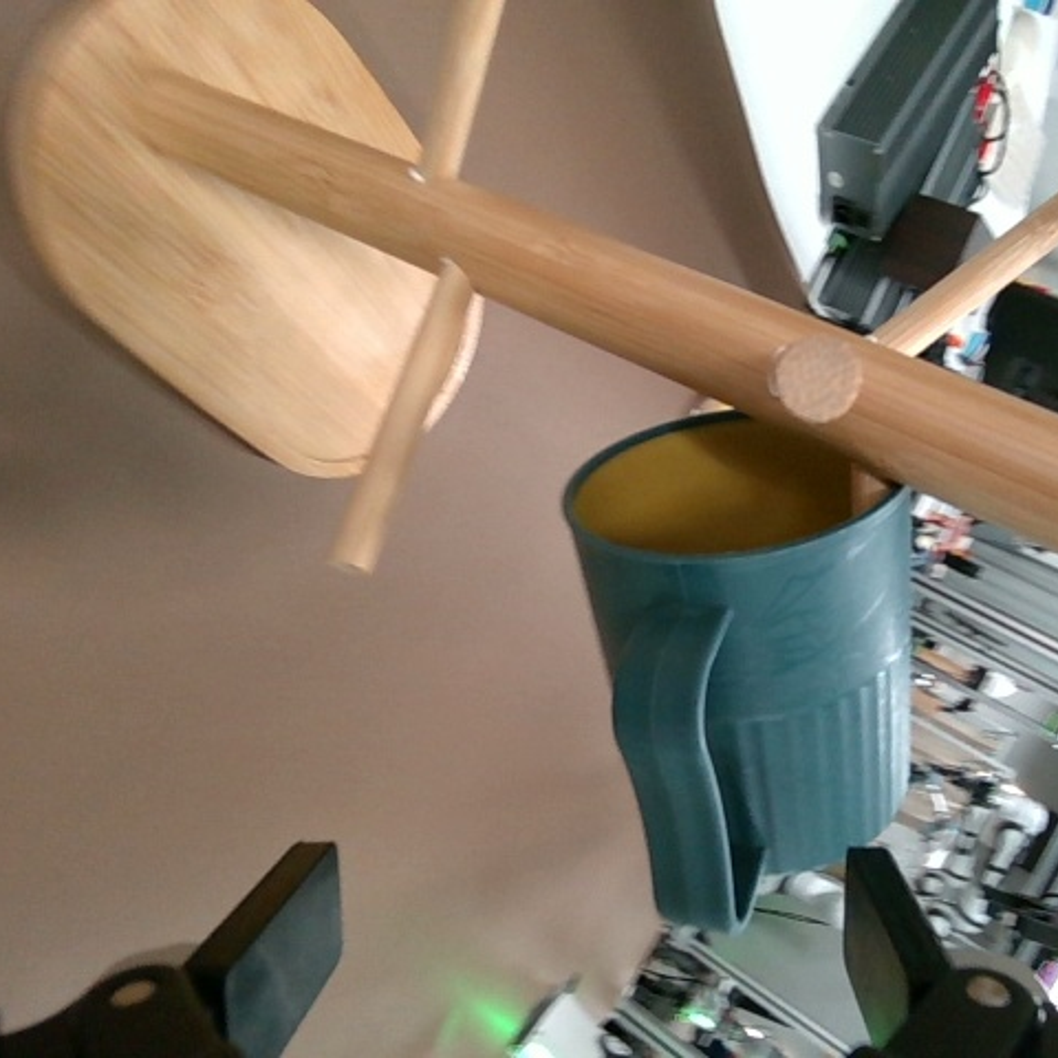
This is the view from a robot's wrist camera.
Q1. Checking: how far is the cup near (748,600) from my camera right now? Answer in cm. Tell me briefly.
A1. The cup near (748,600) is at a depth of 17.0 cm.

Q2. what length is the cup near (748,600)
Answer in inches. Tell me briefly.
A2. Judging from the image, the cup near (748,600) is about 4.4 in long.

